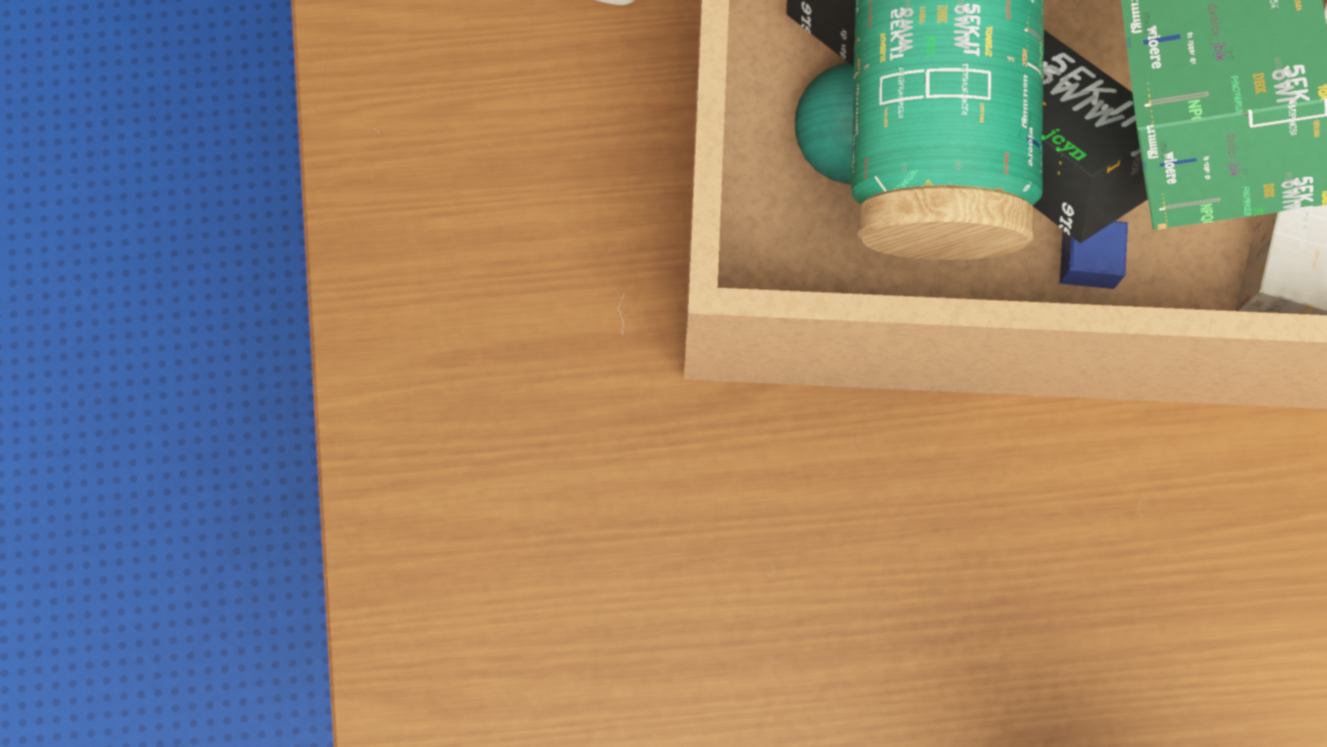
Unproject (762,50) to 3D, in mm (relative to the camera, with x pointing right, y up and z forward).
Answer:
(48, 156, 966)

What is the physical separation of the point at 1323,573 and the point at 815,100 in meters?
0.317

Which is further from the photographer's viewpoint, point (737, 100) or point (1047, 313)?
point (737, 100)

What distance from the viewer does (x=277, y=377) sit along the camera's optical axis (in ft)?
5.239

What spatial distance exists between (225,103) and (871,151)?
0.960 metres

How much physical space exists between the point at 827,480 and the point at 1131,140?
212 mm

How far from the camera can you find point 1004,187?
0.798 metres

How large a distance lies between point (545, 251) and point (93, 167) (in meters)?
0.811

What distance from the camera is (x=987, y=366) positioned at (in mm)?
880

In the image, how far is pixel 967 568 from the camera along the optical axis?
912mm

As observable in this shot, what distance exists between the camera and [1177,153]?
755 mm

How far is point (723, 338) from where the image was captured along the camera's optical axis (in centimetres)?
85.3

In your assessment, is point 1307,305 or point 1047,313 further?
point 1307,305

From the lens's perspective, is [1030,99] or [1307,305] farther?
[1307,305]

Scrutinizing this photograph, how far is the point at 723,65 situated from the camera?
33.04 inches

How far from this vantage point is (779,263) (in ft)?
3.089

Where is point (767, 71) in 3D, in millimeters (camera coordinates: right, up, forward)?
(50, 145, 963)

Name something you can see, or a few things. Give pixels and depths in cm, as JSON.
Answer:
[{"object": "block", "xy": [1095, 258], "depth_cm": 91.6}]
